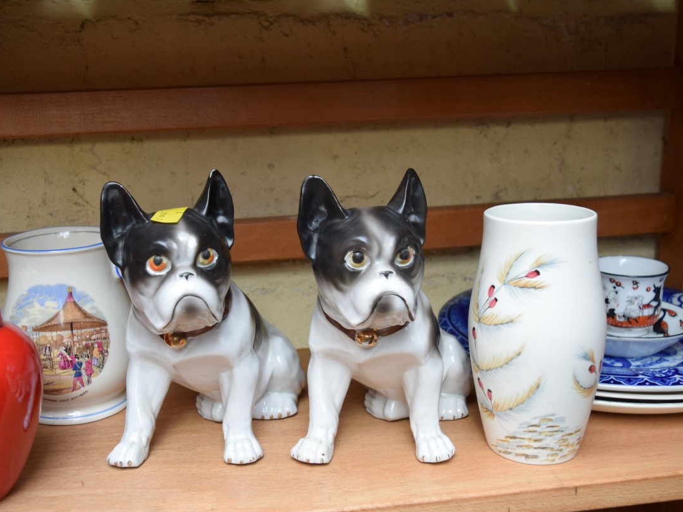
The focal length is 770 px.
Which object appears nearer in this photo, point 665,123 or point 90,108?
point 90,108

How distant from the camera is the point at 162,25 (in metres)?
0.93

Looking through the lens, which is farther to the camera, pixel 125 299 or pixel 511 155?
pixel 511 155

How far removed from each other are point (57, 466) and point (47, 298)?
166 millimetres

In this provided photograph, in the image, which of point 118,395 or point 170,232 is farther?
point 118,395

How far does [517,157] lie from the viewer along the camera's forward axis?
1078mm

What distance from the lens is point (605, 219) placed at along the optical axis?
1071 mm

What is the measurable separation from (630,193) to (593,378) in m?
0.51

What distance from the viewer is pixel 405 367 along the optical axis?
745 mm

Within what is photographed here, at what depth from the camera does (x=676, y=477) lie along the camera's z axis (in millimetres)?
710

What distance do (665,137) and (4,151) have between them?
2.92 feet

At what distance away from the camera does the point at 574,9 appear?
3.43 ft

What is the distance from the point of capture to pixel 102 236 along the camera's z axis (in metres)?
0.66

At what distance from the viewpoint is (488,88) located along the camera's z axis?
987 millimetres

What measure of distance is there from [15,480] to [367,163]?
0.58m

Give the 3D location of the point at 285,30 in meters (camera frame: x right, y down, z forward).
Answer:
(-0.07, -0.28, 0.97)

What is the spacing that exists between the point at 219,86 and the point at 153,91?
0.26ft

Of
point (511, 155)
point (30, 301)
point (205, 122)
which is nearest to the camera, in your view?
point (30, 301)

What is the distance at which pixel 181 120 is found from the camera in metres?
0.91

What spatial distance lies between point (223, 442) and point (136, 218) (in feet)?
0.81

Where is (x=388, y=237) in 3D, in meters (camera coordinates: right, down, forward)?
(0.04, -0.02, 0.65)

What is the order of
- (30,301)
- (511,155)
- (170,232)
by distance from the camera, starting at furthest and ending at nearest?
1. (511,155)
2. (30,301)
3. (170,232)

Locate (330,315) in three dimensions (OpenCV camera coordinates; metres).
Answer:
(-0.01, 0.06, 0.72)
